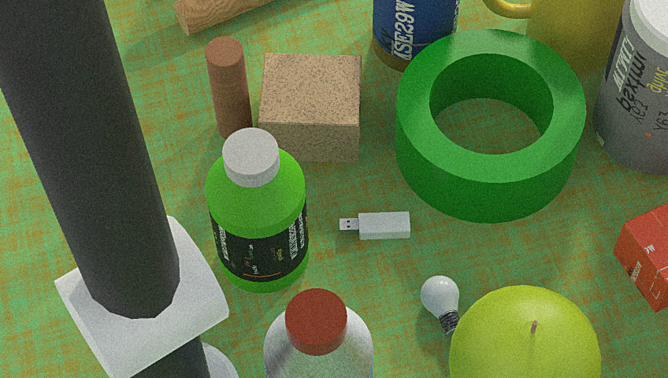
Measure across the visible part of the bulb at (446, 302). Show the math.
Physical span ≈ 1.9 cm
Opposite edges: (432, 313), (458, 294)
Apparent span = √((458 − 432)² + (313 − 294)²) = 32 px
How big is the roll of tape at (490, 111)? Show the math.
Physical span ≈ 12.4 cm
Opposite edges: (485, 223), (495, 29)
Apparent span = √((495 − 485)² + (223 − 29)²) = 194 px
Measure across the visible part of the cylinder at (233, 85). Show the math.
Physical span ≈ 2.2 cm
Opposite edges: (211, 89), (246, 84)
Apparent span = √((246 − 211)² + (89 − 84)²) = 35 px
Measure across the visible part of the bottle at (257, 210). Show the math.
Physical span ≈ 5.3 cm
Opposite edges: (210, 214), (305, 206)
Apparent span = √((305 − 210)² + (214 − 206)²) = 95 px
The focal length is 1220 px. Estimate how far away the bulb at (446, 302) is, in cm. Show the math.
Distance from the camera = focal length × physical span ÷ apparent span = 1220 × 1.9 ÷ 32 = 72.4 cm
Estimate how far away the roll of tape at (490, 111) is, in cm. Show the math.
Distance from the camera = focal length × physical span ÷ apparent span = 1220 × 12.4 ÷ 194 = 78.0 cm
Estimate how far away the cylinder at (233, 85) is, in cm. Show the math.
Distance from the camera = focal length × physical span ÷ apparent span = 1220 × 2.2 ÷ 35 = 76.7 cm
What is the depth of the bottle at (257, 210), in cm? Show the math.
Distance from the camera = focal length × physical span ÷ apparent span = 1220 × 5.3 ÷ 95 = 68.1 cm
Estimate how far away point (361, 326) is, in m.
0.62
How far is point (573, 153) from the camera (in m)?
0.74
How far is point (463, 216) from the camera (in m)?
0.75
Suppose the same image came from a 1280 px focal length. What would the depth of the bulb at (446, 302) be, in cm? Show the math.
Distance from the camera = focal length × physical span ÷ apparent span = 1280 × 1.9 ÷ 32 = 76.0 cm
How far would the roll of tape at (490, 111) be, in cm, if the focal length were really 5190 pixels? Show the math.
Distance from the camera = focal length × physical span ÷ apparent span = 5190 × 12.4 ÷ 194 = 331.7 cm
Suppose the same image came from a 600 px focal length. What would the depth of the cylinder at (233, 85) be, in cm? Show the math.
Distance from the camera = focal length × physical span ÷ apparent span = 600 × 2.2 ÷ 35 = 37.7 cm
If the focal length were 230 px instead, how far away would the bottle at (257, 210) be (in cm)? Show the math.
Distance from the camera = focal length × physical span ÷ apparent span = 230 × 5.3 ÷ 95 = 12.8 cm
